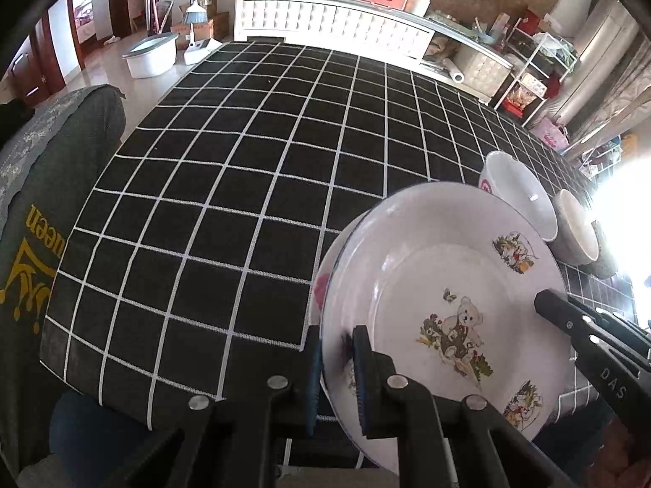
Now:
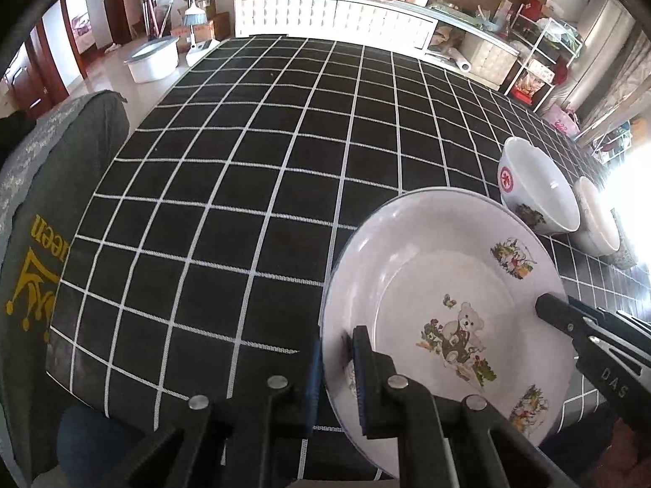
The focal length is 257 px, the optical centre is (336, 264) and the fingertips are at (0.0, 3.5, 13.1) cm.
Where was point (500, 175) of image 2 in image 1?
[480, 186]
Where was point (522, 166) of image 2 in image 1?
[502, 179]
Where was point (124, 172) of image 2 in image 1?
[123, 169]
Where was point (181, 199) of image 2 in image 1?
[179, 198]
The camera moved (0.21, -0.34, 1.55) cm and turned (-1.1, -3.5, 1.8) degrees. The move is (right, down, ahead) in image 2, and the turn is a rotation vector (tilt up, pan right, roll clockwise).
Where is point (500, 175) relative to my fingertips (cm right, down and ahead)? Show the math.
In image 1: (480, 186)
Lens distortion: too large to triangulate
Estimated depth ≈ 19.9 cm
Right of the camera ≈ 15.7 cm
Down from the camera ≈ -8.5 cm
From the fingertips = (right, down, depth) − fingertips = (15.7, -8.5, 19.9) − (0.0, 3.5, 13.1) = (15.7, -12.0, 6.8) cm
Between the fingers? no
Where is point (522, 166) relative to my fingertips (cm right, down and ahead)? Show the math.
In image 1: (502, 179)
Lens distortion: too large to triangulate
Estimated depth ≈ 21.5 cm
Right of the camera ≈ 20.7 cm
Down from the camera ≈ -10.9 cm
From the fingertips = (right, down, depth) − fingertips = (20.7, -10.9, 21.5) − (0.0, 3.5, 13.1) = (20.7, -14.4, 8.4) cm
Between the fingers? no
